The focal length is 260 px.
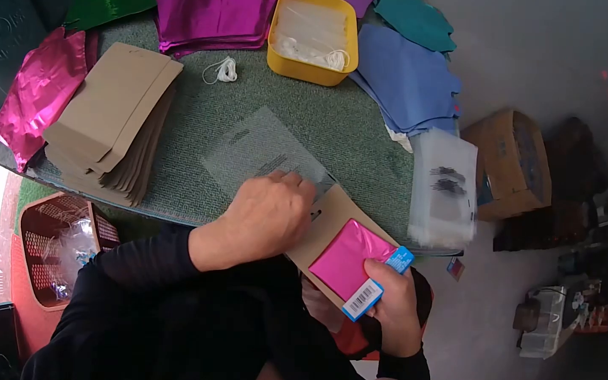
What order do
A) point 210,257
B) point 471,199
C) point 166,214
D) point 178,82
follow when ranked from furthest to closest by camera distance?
point 471,199 > point 178,82 > point 166,214 > point 210,257

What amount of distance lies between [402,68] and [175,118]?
1.372ft

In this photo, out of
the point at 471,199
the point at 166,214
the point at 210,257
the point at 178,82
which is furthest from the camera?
the point at 471,199

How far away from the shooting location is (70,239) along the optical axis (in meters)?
0.739

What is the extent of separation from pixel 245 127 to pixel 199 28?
19.5 centimetres

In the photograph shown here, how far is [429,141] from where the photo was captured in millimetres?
416

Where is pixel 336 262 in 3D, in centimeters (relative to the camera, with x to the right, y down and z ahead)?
(4.1, 9.0, 31.5)

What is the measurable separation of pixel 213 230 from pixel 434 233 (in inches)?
13.16

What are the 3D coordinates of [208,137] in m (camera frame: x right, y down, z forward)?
(-0.127, -0.069, 0.328)

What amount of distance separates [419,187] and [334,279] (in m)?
0.211

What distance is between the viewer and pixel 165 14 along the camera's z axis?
31.2 cm

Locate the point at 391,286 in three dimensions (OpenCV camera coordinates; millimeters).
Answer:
(108, 120, 292)

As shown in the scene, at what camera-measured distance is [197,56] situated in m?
0.342

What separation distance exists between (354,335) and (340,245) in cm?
50.0

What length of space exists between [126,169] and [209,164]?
110mm

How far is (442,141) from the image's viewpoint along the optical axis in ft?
1.379

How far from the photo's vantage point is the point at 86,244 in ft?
2.438

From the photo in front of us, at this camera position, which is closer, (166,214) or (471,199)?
(166,214)

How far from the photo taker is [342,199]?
13.70 inches

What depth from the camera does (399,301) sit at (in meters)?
0.290

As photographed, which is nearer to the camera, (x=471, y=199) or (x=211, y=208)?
(x=211, y=208)

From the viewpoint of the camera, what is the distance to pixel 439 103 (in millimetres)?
440
